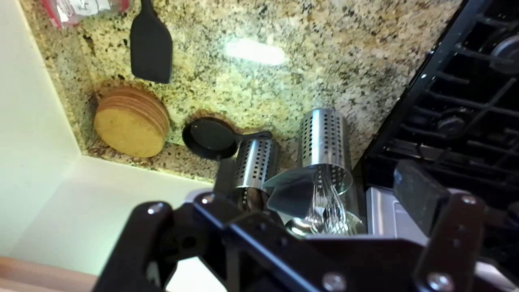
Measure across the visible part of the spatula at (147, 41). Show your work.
Actual size ~ 9.4 cm
Edge pixels: (130, 41), (172, 41)
Apparent size = 172 - 130 = 42 px
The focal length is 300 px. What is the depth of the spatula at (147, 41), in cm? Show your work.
Distance = focal length * actual size / apparent size = 300 * 9.4 / 42 = 67.1 cm
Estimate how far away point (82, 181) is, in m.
0.779
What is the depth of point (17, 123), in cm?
58.7
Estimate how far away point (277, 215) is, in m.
0.643
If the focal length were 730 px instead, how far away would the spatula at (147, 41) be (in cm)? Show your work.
Distance = focal length * actual size / apparent size = 730 * 9.4 / 42 = 163.4 cm
